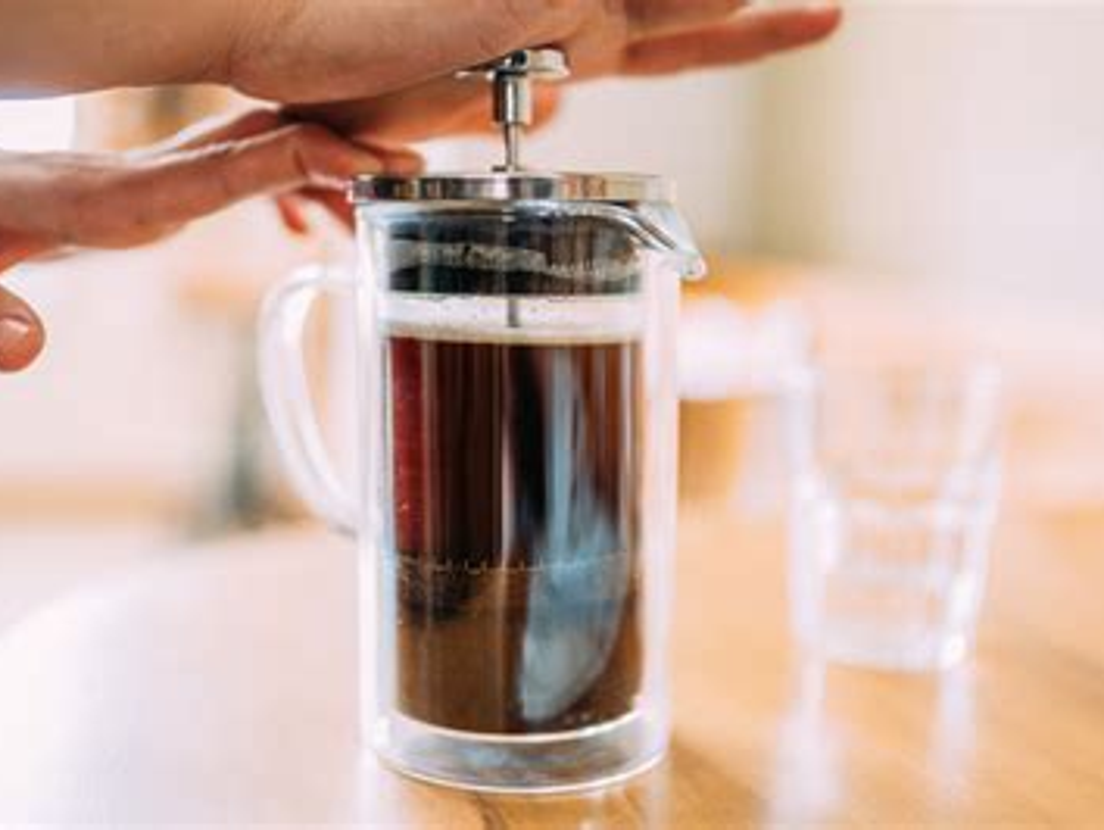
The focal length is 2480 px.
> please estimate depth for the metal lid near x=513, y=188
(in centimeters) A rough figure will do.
74
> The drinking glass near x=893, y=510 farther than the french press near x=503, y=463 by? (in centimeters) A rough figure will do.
23
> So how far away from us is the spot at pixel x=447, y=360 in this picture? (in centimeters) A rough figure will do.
76
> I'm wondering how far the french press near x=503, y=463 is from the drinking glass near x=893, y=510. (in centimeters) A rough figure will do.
28
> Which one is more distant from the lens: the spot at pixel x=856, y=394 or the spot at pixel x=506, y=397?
spot at pixel x=856, y=394
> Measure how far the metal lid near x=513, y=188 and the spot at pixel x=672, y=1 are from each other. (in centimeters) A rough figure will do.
14
